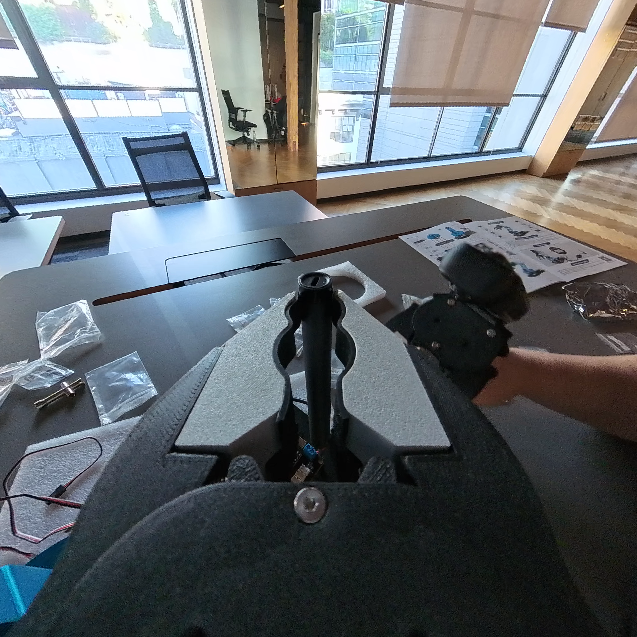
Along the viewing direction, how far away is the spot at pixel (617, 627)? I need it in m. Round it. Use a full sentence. Along the camera's viewing axis, the spot at pixel (617, 627) is 0.2 metres out.
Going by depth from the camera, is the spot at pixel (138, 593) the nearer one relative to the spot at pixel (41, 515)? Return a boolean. true
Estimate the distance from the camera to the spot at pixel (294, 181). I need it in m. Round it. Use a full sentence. In camera coordinates, the spot at pixel (294, 181) has a depth of 2.9 metres.
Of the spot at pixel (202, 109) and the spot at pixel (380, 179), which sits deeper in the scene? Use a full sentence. In terms of distance to the camera, between the spot at pixel (202, 109) and the spot at pixel (380, 179) the larger belongs to the spot at pixel (380, 179).
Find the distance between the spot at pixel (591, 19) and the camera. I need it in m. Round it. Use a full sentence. Looking through the camera, the spot at pixel (591, 19) is about 4.0 metres away.
